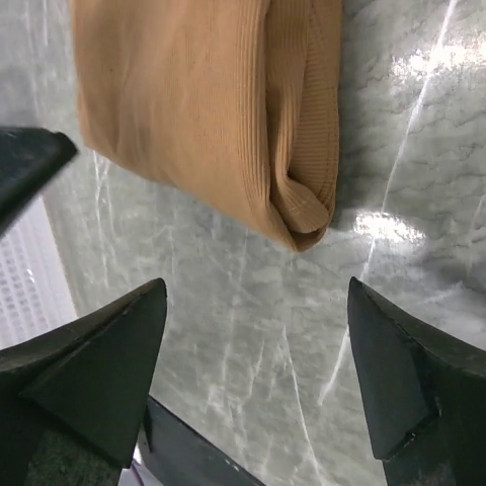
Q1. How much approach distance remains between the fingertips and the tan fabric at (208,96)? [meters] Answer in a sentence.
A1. Looking down the gripper's axis, the fingertips are behind the tan fabric at (208,96) by 0.062 m.

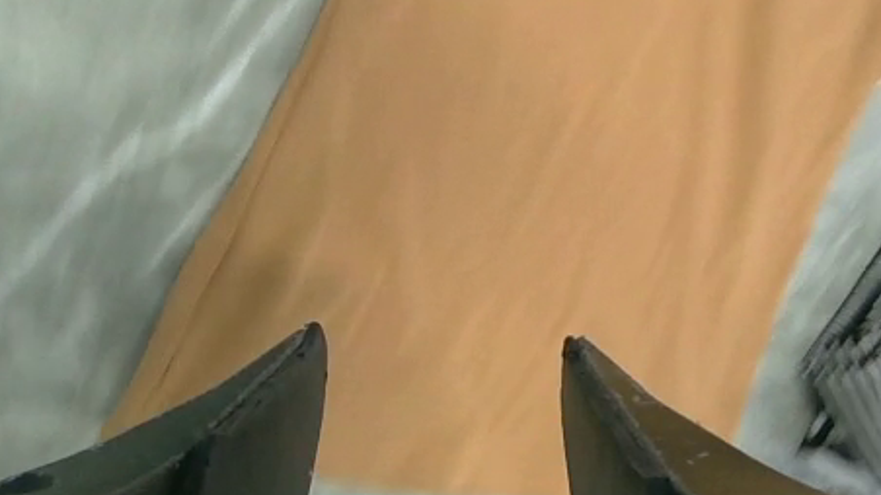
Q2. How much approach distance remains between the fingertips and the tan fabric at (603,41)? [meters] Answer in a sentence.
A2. Looking down the gripper's axis, the fingertips are behind the tan fabric at (603,41) by 0.209 m.

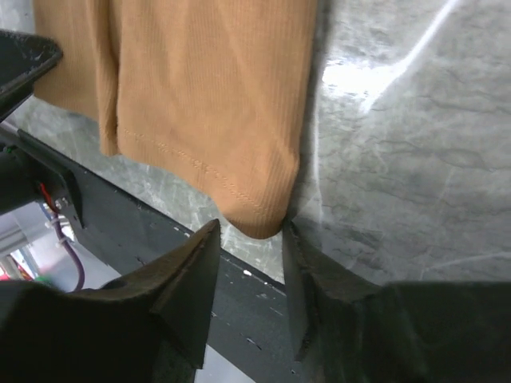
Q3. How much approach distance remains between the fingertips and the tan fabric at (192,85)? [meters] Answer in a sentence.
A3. Looking down the gripper's axis, the fingertips are behind the tan fabric at (192,85) by 0.035 m.

